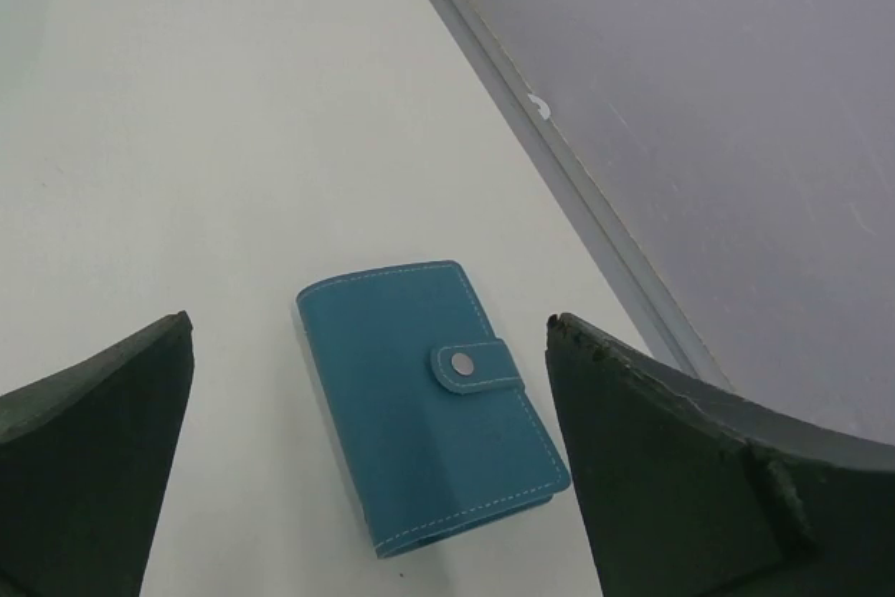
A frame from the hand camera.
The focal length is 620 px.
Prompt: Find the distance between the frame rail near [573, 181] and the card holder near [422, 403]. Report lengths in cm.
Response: Around 24.7 centimeters

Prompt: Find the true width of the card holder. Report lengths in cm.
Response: Around 7.4 centimeters

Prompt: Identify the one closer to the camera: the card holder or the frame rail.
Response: The card holder

